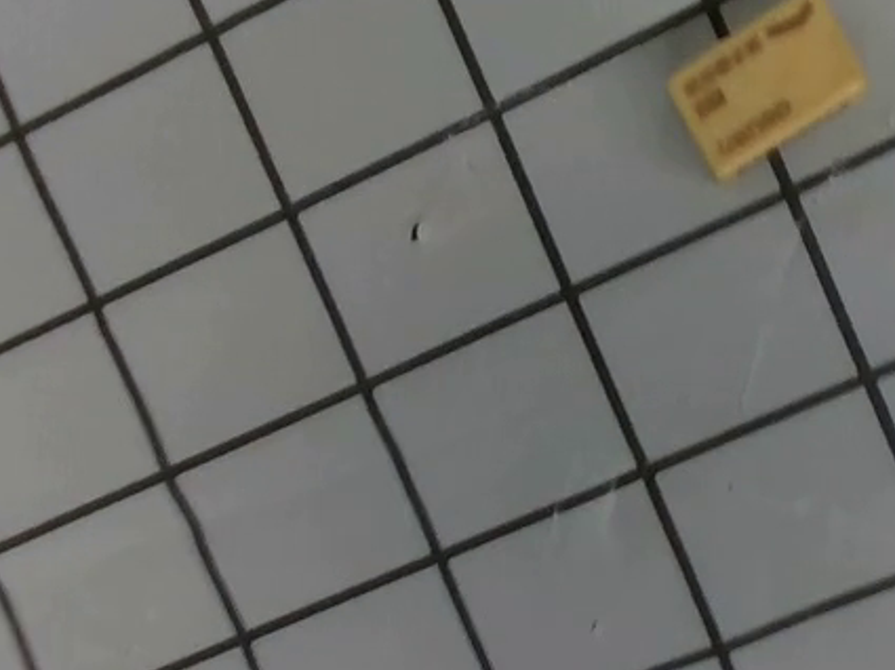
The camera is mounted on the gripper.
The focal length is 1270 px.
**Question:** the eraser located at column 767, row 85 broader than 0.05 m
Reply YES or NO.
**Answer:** NO

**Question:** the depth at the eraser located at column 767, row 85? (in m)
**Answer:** 0.265 m

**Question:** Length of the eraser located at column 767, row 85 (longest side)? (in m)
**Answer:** 0.036 m

